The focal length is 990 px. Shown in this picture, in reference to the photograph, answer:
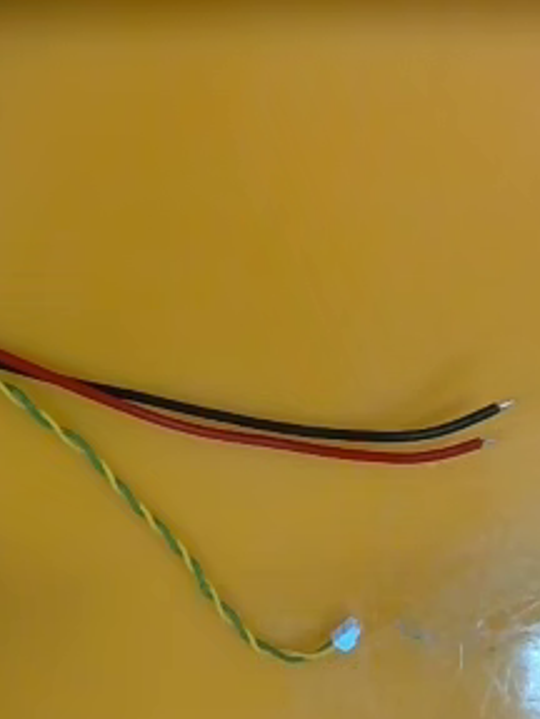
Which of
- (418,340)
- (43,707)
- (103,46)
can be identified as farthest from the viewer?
(43,707)

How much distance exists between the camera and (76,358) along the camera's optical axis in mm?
172

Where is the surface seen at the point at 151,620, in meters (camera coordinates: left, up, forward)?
(0.024, -0.052, 0.193)

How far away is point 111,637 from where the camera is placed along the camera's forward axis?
7.63 inches

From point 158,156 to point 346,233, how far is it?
0.03m

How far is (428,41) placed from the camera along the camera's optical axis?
15.7 cm

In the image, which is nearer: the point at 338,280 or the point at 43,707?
the point at 338,280

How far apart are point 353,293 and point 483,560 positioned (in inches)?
2.39

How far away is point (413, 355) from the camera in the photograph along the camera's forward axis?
17.6cm

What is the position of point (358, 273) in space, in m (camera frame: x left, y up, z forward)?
(-0.015, 0.015, 0.170)

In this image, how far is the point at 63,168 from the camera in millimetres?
160

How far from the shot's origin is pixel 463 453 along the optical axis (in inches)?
7.24

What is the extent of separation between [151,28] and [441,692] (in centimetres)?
14.1

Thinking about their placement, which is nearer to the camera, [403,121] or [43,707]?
[403,121]

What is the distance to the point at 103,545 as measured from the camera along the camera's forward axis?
186 mm

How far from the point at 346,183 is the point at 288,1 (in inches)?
1.17

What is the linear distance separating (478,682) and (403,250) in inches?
3.68

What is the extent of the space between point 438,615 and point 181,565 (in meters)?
0.05

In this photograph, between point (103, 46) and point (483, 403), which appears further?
point (483, 403)

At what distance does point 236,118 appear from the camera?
0.16 meters

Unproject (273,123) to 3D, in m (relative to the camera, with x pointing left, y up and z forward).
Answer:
(0.000, 0.038, 0.160)

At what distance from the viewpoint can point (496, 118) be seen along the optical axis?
162 mm

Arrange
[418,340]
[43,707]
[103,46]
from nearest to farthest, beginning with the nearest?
[103,46], [418,340], [43,707]
